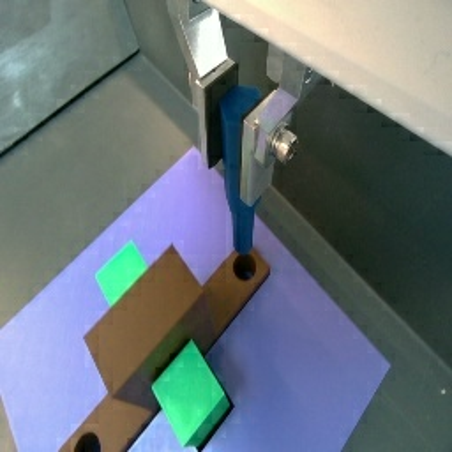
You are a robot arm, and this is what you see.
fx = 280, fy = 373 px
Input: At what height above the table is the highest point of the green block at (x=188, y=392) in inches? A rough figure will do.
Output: Measured up from the table, the highest point of the green block at (x=188, y=392) is at 4 in.
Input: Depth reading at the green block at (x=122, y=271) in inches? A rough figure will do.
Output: The picture puts the green block at (x=122, y=271) at a depth of 7 in.
